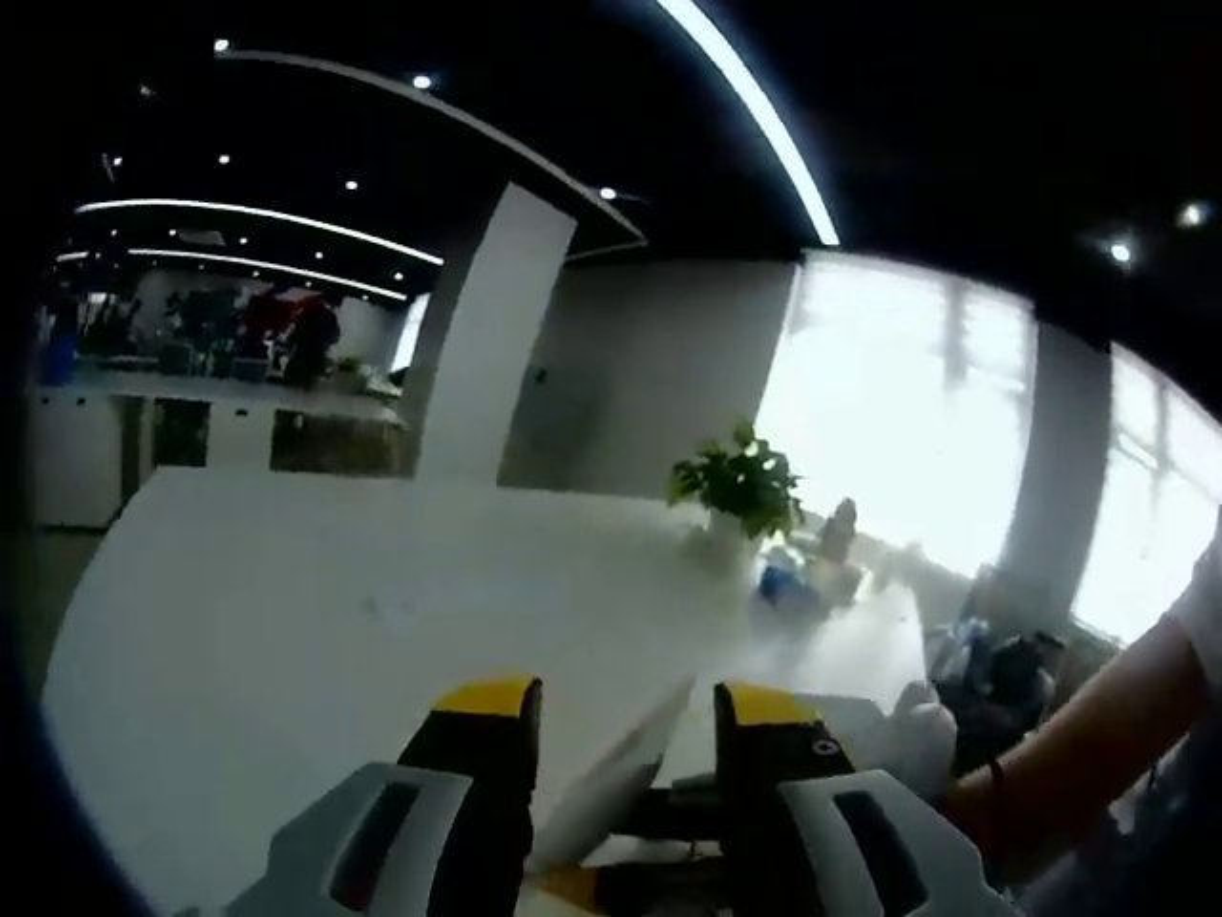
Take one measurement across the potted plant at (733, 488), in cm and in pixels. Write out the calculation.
Real size ≈ 30.8 cm
Edge pixels: (702, 444), (768, 536)
Apparent size = √((768 - 702)² + (536 - 444)²) = 113 px
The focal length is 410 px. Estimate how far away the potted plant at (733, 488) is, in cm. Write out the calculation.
Distance = focal length × real size / apparent size = 410 × 30.8 / 113 = 111.8 cm
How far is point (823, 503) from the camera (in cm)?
207.3
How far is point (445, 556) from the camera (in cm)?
59.3
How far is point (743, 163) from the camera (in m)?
1.625
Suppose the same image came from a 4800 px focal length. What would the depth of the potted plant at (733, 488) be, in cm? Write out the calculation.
Distance = focal length × real size / apparent size = 4800 × 30.8 / 113 = 1308.3 cm
